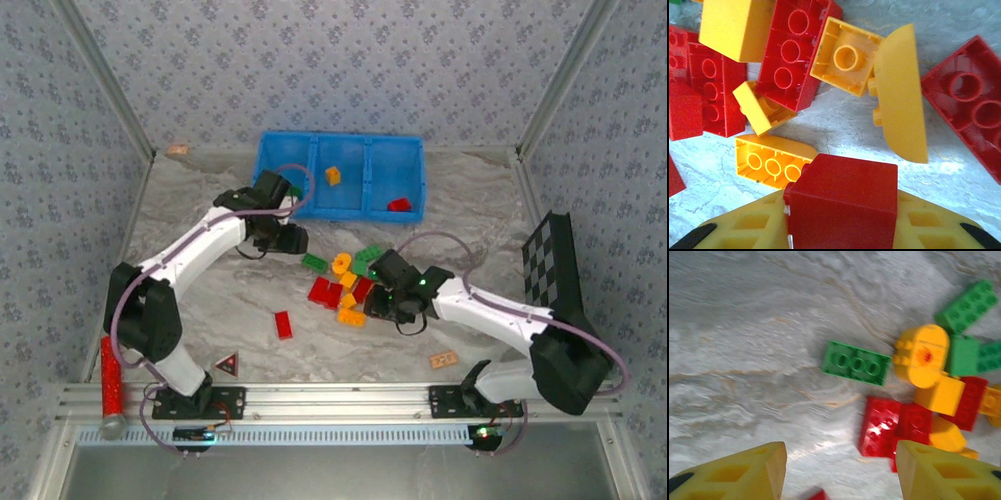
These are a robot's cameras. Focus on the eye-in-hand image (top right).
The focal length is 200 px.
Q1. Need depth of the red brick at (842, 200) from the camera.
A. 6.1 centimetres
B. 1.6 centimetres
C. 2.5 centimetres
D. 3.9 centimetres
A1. A. 6.1 centimetres

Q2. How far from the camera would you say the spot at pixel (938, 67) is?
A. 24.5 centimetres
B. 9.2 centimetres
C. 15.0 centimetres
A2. B. 9.2 centimetres

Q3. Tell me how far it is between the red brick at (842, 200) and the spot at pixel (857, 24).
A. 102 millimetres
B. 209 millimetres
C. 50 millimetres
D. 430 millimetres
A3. A. 102 millimetres

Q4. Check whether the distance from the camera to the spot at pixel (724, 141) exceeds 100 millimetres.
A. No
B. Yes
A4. B. Yes

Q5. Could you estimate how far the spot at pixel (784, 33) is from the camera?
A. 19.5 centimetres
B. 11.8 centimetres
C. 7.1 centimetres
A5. B. 11.8 centimetres

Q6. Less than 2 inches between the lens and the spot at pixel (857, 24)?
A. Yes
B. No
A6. B. No

